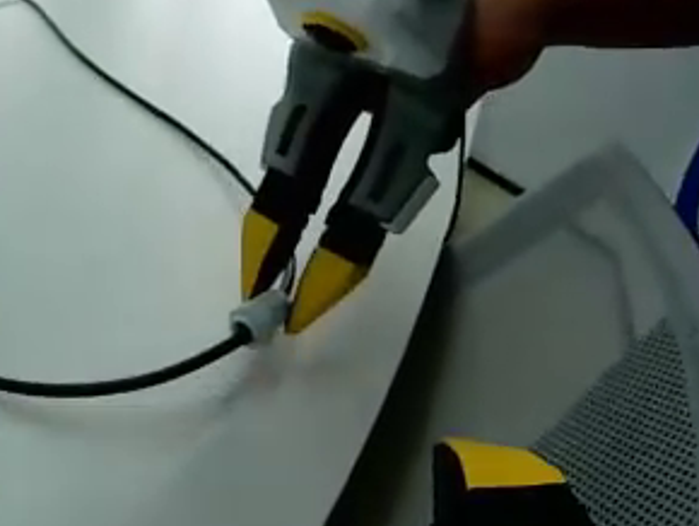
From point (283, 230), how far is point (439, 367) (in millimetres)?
158

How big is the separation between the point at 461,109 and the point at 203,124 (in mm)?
274

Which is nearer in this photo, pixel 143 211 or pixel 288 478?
pixel 288 478

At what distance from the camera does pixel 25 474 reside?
0.168 meters

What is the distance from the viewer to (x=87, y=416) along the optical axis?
20.2 cm

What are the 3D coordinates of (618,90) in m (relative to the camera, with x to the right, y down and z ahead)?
(1.367, -0.771, 2.153)

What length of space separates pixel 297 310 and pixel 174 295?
0.266 feet

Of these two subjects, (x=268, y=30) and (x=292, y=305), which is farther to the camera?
(x=268, y=30)

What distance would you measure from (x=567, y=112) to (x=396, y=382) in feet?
7.860

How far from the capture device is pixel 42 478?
17.1 centimetres

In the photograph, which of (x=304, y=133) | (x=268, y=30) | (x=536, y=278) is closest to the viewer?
(x=304, y=133)

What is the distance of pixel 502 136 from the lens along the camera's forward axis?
249.2 centimetres

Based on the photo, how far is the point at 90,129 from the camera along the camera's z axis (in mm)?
352

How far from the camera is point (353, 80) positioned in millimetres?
234

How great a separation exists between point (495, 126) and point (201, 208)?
2396 mm

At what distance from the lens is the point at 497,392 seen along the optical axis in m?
0.305

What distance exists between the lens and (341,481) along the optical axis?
0.783 feet

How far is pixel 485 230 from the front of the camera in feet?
1.320

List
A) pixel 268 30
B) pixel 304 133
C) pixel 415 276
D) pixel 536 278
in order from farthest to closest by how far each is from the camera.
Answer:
pixel 268 30, pixel 415 276, pixel 536 278, pixel 304 133

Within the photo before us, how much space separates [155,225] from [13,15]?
1.316 feet

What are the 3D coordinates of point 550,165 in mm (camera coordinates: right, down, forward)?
(1069, -469, 2482)

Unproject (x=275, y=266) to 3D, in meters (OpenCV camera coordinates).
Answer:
(-0.037, 0.002, 0.257)
